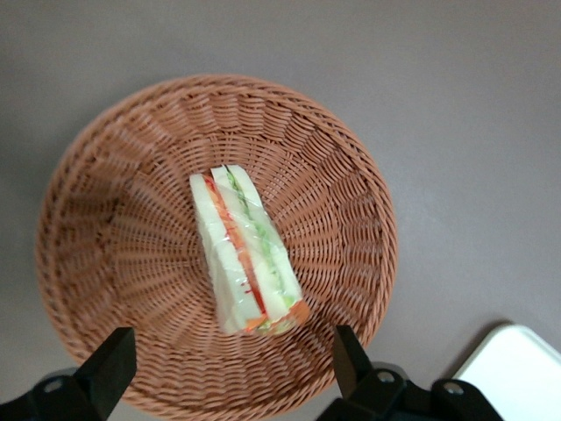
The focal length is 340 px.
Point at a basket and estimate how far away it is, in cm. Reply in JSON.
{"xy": [105, 220], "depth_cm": 30.0}
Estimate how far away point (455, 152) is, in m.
0.345
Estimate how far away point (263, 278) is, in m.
0.229
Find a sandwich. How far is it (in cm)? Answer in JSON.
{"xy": [245, 254], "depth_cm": 23.6}
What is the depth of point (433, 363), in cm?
37.5
